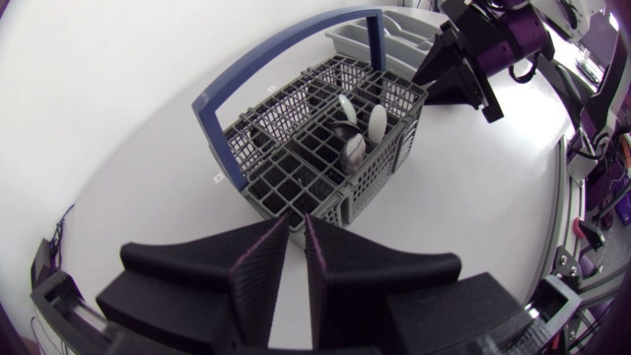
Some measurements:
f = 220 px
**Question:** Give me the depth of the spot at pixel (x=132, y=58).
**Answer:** 0.410 m.

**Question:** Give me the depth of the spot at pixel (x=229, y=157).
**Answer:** 0.161 m.

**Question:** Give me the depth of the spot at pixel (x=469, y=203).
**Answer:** 0.253 m.

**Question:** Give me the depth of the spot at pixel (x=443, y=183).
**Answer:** 0.279 m.

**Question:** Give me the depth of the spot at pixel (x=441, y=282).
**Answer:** 0.037 m.

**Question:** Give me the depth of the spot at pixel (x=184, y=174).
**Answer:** 0.379 m.

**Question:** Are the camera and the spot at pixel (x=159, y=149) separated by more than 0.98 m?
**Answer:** No.

